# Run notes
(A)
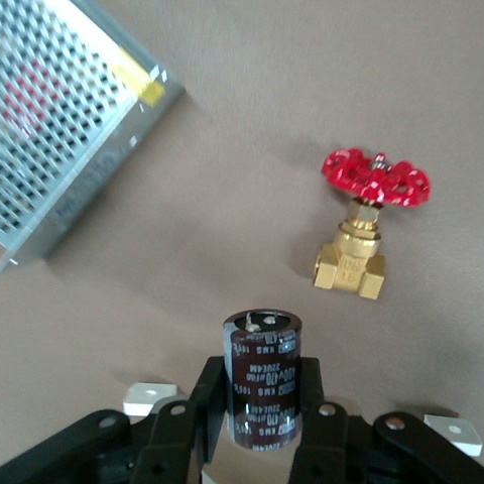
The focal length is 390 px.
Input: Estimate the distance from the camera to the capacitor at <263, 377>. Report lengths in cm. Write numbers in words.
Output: Fourteen centimetres.
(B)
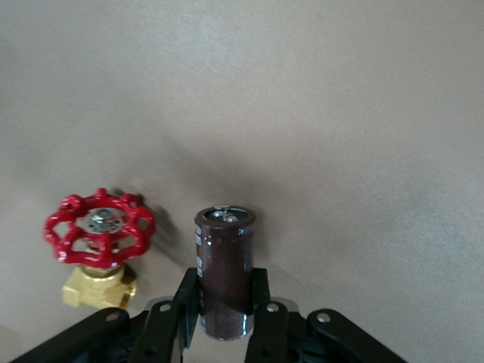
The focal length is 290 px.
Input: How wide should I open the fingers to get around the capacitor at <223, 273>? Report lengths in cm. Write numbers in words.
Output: Three centimetres.
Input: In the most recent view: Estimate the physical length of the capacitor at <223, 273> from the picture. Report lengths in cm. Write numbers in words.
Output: Seven centimetres.
